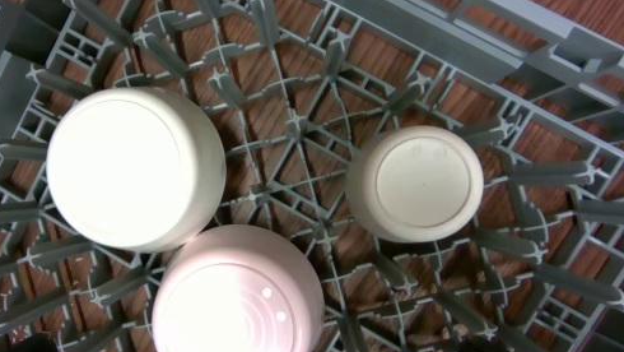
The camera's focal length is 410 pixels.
<question>Is the white bowl @ column 135, row 168 too wide to grasp if the fingers open to 4.8 centimeters? (Y/N)</question>
<answer>Y</answer>
<question>Going by the image alone, is the cup on the right or the left of the white bowl @ column 135, row 168?</question>
<answer>right</answer>
<question>Ignoring left and right, is the pale bowl @ column 234, row 311 up or down from the cup in the picture?</question>
<answer>down</answer>
<question>Left or right: which way does the cup travel to reach the pale bowl @ column 234, row 311 in this shot?</question>
<answer>left</answer>
